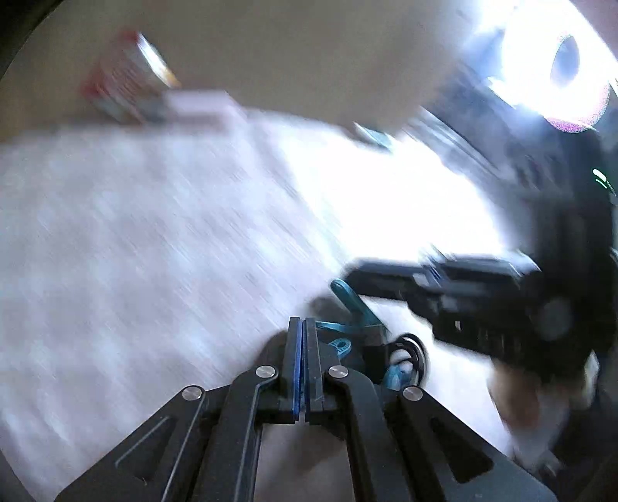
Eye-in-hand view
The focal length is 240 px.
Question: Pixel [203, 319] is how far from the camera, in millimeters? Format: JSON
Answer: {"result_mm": 118}

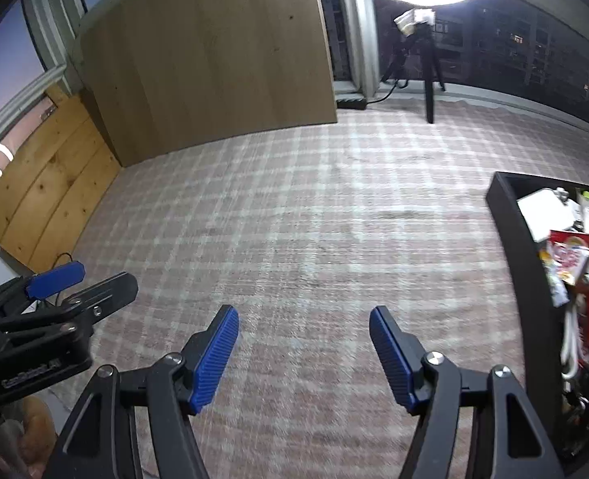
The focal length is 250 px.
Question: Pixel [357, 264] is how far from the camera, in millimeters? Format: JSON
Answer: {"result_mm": 247}

